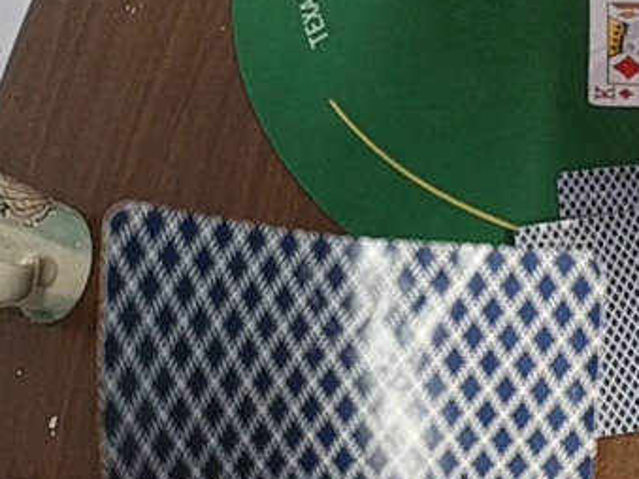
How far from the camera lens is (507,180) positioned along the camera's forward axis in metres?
0.255

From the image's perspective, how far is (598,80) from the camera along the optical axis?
24.4 centimetres

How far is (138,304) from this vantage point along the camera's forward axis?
6.5 centimetres

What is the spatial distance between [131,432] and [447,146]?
22.8 cm

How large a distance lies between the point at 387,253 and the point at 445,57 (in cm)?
23.5

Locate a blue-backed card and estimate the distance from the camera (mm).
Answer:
(351, 462), 67 mm

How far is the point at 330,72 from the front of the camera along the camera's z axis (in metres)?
0.311

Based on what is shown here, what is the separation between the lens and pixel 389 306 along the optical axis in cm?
6.9

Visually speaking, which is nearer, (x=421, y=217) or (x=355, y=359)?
(x=355, y=359)

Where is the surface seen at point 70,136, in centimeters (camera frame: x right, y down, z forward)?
(-16.8, -6.9, 40.3)

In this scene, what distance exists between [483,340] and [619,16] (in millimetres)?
236

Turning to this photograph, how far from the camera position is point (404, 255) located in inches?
2.73

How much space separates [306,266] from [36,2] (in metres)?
0.520

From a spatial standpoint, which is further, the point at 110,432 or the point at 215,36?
the point at 215,36

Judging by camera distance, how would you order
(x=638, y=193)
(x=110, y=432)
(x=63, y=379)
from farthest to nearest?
1. (x=63, y=379)
2. (x=638, y=193)
3. (x=110, y=432)

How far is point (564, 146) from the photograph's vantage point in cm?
24.6

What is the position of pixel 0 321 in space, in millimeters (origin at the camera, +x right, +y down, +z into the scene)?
(-218, 54, 395)

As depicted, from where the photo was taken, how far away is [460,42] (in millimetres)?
281
